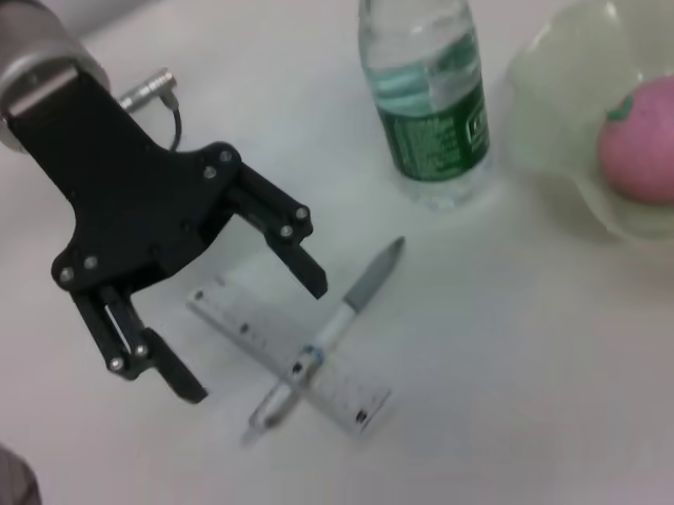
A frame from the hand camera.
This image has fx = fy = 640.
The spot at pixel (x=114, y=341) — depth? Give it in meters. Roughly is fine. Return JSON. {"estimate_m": 0.26}
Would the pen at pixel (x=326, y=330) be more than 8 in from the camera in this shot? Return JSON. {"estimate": true}
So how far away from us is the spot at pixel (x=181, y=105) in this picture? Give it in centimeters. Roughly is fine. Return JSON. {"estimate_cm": 54}
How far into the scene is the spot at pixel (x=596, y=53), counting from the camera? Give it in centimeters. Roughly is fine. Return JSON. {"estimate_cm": 40}
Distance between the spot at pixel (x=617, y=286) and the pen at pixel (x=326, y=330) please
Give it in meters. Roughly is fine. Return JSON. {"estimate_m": 0.16}
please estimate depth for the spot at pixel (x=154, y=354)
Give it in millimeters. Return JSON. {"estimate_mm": 264}
